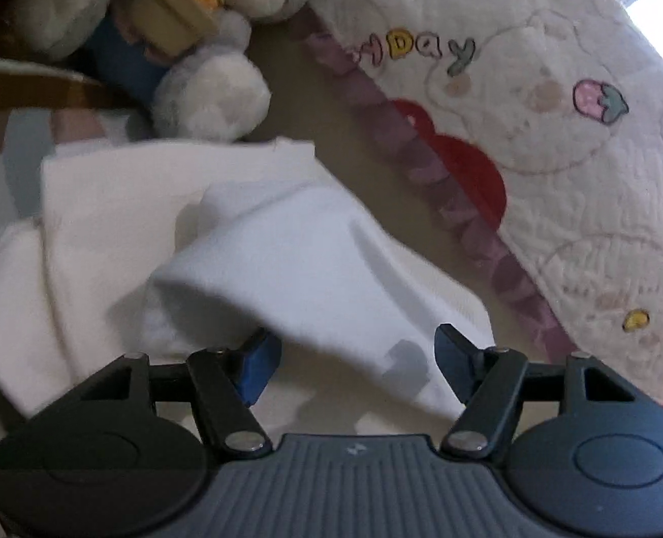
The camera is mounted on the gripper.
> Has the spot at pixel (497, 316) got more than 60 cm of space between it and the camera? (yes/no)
No
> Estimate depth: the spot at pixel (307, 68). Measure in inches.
17.7 in
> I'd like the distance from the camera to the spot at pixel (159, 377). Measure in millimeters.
89 mm
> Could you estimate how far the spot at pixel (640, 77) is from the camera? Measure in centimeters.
32.1 cm
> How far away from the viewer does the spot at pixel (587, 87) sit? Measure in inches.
13.5 in
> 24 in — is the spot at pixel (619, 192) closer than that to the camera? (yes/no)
Yes
